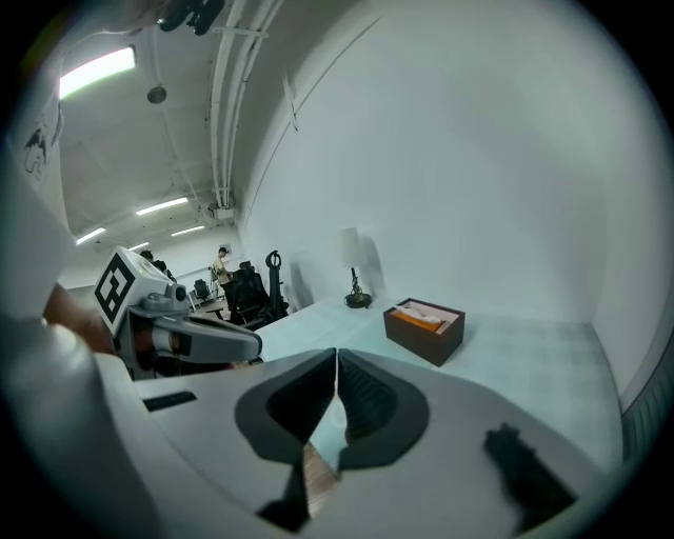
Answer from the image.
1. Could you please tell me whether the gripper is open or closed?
The gripper appears to be closed, with its tips together.
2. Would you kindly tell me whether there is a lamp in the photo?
Yes, there is.
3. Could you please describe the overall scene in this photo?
A gripper is held over a table with a pale cloth, on which there are a small lamp and a brown box with something orange and white inside. The table stands against a plain white wall. In the background on the left there are office chairs, people and long ceiling lights.
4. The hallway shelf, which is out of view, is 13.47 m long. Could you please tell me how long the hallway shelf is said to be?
The hallway shelf is said to be 13.47 m long.
5. what is distance of the point at column 420, row 347 to the camera
[m]
approximately 0.363 meters
